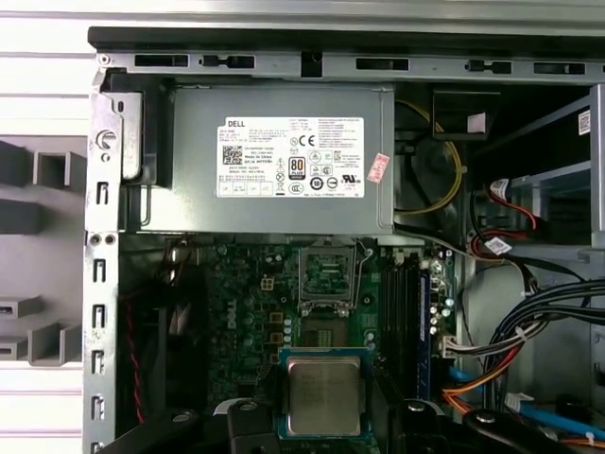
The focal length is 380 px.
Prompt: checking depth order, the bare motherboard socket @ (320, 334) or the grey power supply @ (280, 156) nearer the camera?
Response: the grey power supply

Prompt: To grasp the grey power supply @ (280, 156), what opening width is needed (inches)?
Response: 3.1 inches

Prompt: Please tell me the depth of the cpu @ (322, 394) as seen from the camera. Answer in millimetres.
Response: 151 millimetres

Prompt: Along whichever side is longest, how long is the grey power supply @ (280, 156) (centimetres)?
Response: 11.1 centimetres

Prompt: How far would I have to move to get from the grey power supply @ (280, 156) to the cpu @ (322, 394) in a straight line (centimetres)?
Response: 11.7 centimetres

